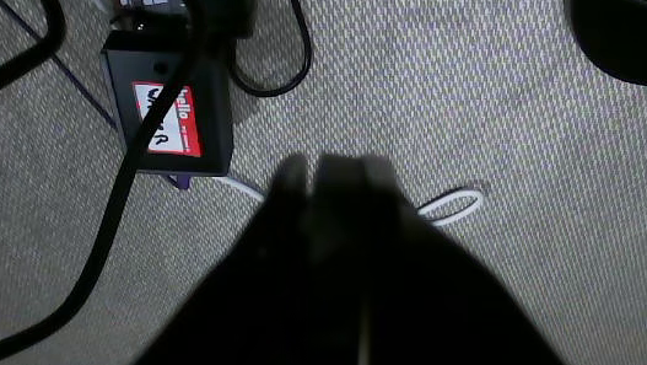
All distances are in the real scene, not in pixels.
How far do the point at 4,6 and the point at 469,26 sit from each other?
0.421 meters

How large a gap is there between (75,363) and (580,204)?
0.771m

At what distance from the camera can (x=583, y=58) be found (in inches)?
26.06

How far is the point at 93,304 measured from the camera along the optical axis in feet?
3.056

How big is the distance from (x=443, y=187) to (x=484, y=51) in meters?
0.177

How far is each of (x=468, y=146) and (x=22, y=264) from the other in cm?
58.1

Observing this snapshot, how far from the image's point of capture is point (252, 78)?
683mm

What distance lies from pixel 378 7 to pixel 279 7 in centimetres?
9.0

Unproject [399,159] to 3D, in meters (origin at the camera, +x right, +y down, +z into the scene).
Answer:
(0.085, -0.024, 0.748)

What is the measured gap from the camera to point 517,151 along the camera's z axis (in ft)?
2.421

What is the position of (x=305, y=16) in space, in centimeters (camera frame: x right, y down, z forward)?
(-1.6, -14.8, 63.7)

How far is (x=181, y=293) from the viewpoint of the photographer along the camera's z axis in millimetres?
913

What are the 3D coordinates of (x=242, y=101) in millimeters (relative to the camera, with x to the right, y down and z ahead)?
(-81, -79, 701)

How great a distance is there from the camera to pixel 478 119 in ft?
2.332

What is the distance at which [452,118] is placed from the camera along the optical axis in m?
0.711

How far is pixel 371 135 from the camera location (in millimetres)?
728

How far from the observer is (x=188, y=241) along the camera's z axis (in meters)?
0.844

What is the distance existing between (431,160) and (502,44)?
0.494 feet
